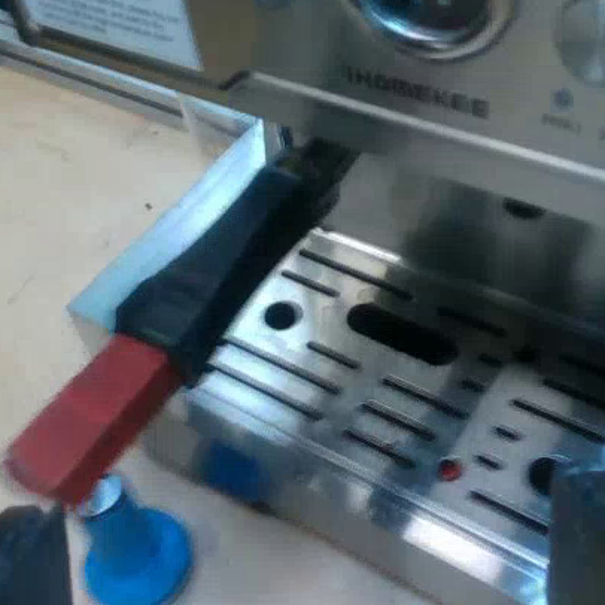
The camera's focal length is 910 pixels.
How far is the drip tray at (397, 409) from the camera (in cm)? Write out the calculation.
Actual size ≈ 13.4 cm
Edge pixels: (405, 581), (542, 314)
Apparent size = sqrt((542 - 405)^2 + (581 - 314)^2) = 300 px
Depth = focal length * actual size / apparent size = 910 * 13.4 / 300 = 40.6 cm
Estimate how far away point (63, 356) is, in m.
0.52
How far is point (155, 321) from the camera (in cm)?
25.6
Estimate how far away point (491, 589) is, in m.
0.34
